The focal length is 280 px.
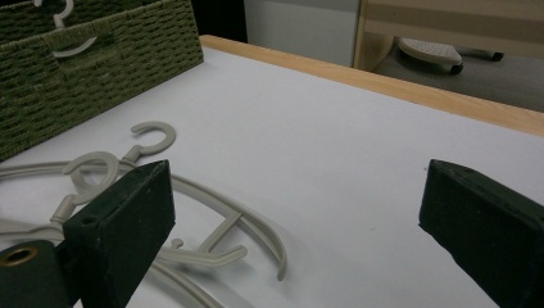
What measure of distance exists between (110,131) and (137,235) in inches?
14.72

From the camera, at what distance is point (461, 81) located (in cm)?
154.8

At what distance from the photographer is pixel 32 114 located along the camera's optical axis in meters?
0.361

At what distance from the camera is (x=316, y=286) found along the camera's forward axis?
21.4cm

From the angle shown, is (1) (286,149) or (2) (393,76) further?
(2) (393,76)

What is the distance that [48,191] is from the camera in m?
0.309

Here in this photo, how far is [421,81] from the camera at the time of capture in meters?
1.579

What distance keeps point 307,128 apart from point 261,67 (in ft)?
0.657

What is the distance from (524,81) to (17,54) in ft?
6.755

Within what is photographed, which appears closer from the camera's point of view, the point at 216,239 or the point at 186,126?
the point at 216,239

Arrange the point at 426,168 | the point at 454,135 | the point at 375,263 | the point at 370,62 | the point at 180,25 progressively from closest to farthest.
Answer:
the point at 375,263
the point at 426,168
the point at 454,135
the point at 180,25
the point at 370,62

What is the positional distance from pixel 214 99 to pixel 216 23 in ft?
4.195

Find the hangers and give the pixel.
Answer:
(170, 136)

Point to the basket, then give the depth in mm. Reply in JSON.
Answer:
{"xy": [96, 58], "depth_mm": 395}

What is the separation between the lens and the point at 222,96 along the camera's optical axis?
0.437m

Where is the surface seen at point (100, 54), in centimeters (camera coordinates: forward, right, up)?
(39.7, -24.5, 14.2)

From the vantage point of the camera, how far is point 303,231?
9.86 inches

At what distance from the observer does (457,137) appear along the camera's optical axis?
32.7 cm

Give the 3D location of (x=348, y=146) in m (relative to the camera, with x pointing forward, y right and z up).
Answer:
(0.329, 0.090, 0.008)
